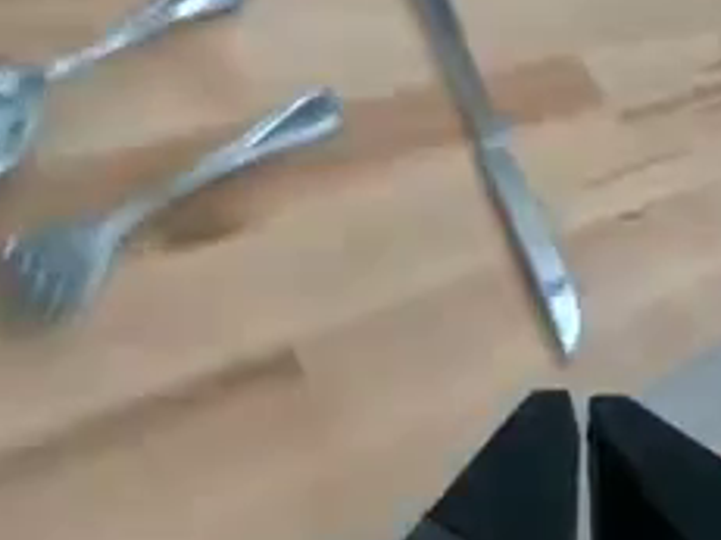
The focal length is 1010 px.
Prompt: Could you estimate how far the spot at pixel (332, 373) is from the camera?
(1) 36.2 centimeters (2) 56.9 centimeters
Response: 1

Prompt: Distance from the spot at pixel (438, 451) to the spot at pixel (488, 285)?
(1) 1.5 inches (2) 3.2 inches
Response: 2

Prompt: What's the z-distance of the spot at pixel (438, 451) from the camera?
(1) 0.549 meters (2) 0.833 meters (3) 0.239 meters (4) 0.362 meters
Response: 4

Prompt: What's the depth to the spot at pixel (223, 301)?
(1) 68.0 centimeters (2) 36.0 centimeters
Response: 2

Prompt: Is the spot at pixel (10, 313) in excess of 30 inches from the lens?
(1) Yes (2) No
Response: 2

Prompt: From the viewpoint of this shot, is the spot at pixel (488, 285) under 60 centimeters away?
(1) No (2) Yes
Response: 2

